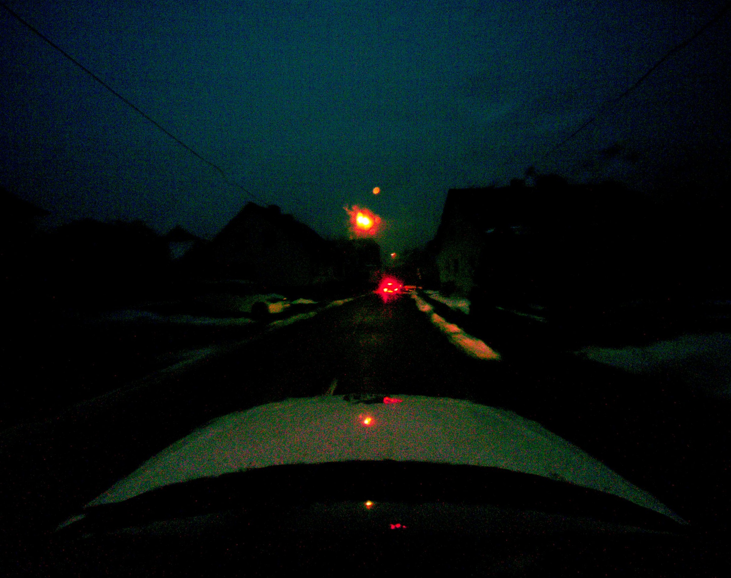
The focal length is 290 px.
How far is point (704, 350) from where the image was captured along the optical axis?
500 cm

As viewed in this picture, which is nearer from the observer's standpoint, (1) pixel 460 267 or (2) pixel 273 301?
(2) pixel 273 301

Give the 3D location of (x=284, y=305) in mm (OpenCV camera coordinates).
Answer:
(-3772, 786, 13485)

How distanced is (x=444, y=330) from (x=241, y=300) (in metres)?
9.20

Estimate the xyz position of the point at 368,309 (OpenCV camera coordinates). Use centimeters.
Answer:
(19, 116, 1642)

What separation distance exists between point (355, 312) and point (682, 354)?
38.8 ft

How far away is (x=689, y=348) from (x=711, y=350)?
10.1 inches

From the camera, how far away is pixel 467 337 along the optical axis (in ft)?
21.9

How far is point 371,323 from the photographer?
10.9 m

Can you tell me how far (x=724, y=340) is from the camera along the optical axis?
17.7 ft

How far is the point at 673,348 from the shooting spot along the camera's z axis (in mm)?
5243

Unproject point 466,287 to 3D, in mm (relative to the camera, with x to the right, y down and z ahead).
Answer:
(7917, -94, 22913)

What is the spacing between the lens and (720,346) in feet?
17.0

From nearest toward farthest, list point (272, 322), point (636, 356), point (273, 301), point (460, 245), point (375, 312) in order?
point (636, 356) → point (272, 322) → point (273, 301) → point (375, 312) → point (460, 245)

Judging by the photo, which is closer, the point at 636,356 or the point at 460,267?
the point at 636,356

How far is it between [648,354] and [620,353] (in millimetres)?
375

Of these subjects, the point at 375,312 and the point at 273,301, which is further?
the point at 375,312

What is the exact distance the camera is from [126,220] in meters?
13.8

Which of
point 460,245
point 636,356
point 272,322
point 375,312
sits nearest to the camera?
point 636,356

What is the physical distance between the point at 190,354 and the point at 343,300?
59.8 ft

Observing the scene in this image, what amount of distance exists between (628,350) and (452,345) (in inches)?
125

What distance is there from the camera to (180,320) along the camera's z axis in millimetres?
11862

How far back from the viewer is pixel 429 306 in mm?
16009
